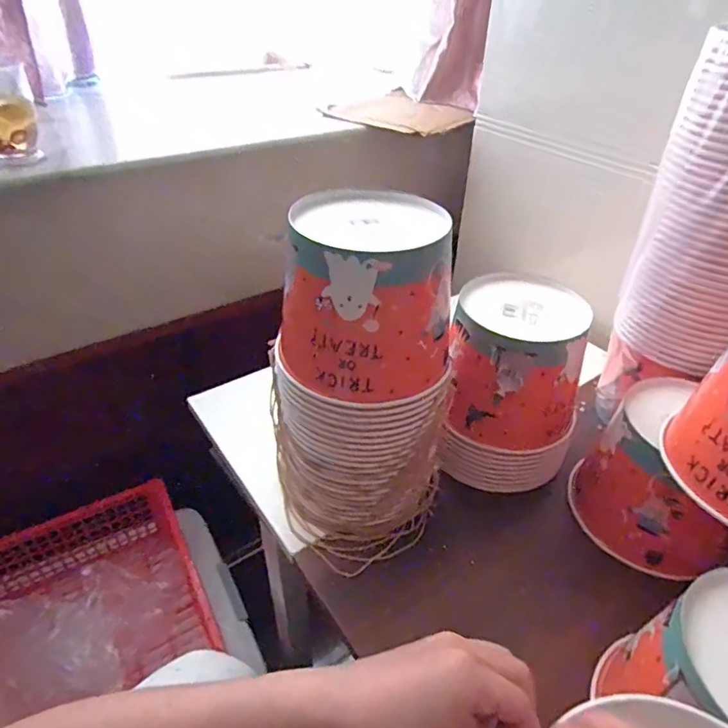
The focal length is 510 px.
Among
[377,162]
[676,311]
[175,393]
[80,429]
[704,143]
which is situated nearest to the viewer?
[704,143]

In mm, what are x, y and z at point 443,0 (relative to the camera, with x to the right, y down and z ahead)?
(177, -813, 1147)

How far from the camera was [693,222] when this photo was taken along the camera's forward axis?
0.497 meters

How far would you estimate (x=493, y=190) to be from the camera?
1006 millimetres

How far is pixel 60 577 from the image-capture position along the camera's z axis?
3.004 ft

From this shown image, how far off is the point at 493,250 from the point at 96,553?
0.948m

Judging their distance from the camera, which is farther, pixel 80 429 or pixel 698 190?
pixel 80 429

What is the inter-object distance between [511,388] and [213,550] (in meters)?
0.758

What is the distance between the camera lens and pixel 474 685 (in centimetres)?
26.0

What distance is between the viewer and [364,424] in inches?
18.23

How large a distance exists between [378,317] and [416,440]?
0.469ft

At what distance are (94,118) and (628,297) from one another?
1487 millimetres

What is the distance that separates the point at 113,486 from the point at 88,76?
115.0 centimetres

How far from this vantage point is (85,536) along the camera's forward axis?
90.4 cm

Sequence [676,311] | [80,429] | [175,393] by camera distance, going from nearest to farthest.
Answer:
[676,311], [80,429], [175,393]

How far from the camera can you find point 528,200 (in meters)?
0.966

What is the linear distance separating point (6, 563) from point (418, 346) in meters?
0.830

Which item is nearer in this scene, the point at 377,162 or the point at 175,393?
the point at 175,393

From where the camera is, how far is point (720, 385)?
1.318 feet

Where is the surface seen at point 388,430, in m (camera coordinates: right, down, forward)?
(0.022, 0.060, 0.466)

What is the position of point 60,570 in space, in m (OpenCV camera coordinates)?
(-0.538, 0.366, 0.911)

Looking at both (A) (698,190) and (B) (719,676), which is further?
(A) (698,190)

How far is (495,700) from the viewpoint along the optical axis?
0.257 m
